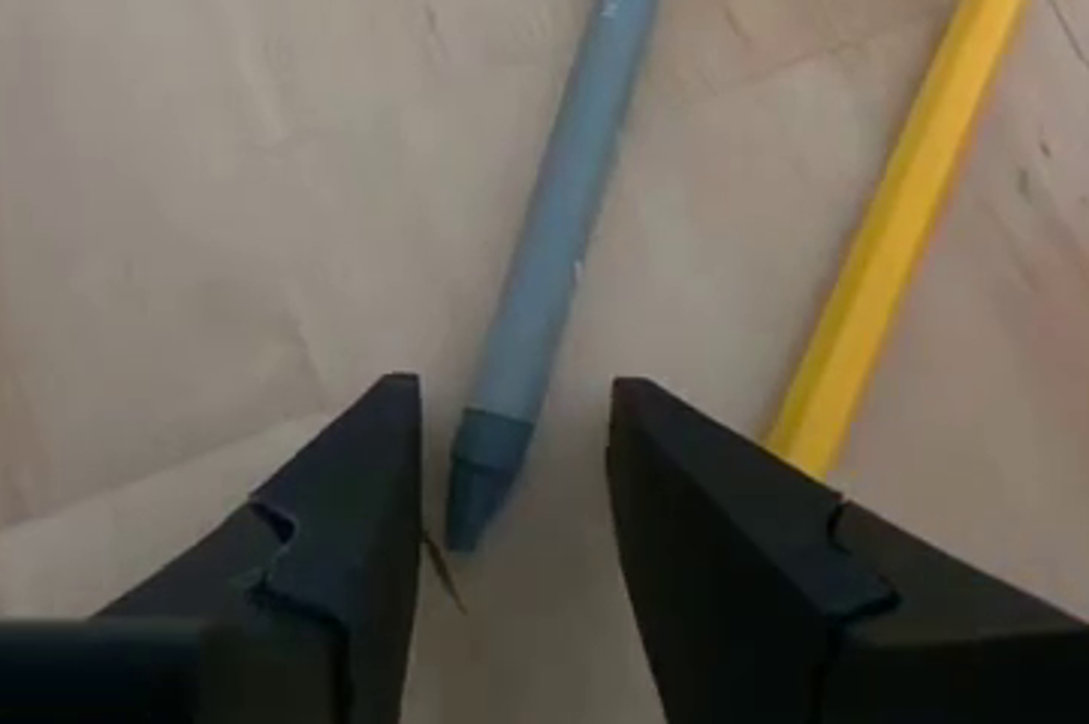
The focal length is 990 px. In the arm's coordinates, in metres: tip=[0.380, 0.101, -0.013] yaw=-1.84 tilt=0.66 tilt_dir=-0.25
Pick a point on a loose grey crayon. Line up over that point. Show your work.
Loose grey crayon: pixel (565, 179)
Going straight down, the gripper lands at: (529, 417)
Error right in the picture: about 0.006 m
Error up in the picture: about 0.029 m
Picture right, in the arm's axes = (cos(yaw), sin(yaw)) = (cos(-1.84), sin(-1.84)) = (-0.266, -0.964)
Picture up, in the arm's axes = (-sin(yaw), cos(yaw)) = (0.964, -0.266)
Move = error right * picture right + error up * picture up = 0.006 * (-0.266, -0.964) + 0.029 * (0.964, -0.266) = (0.026, -0.013) m
New position = tip + move = (0.380, 0.101) + (0.026, -0.013) = (0.406, 0.088) m
Length of the move = sqrt(0.026^2 + (-0.013)^2) = 0.029 m
Lined up before the move (within 0.02 m)? 0.029 >= 0.02, so no
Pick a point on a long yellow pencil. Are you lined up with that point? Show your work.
Long yellow pencil: pixel (957, 92)
Going straight down, the gripper lands at: (529, 417)
Error right in the picture: about 0.054 m
Error up in the picture: about 0.040 m
Picture right, in the arm's axes = (cos(yaw), sin(yaw)) = (cos(-1.84), sin(-1.84)) = (-0.266, -0.964)
Picture up, in the arm's axes = (-sin(yaw), cos(yaw)) = (0.964, -0.266)
Move = error right * picture right + error up * picture up = 0.054 * (-0.266, -0.964) + 0.040 * (0.964, -0.266) = (0.024, -0.063) m
New position = tip + move = (0.380, 0.101) + (0.024, -0.063) = (0.404, 0.038) m
Length of the move = sqrt(0.024^2 + (-0.063)^2) = 0.067 m
Lined up (within 0.02 m)? 0.067 >= 0.02, so no
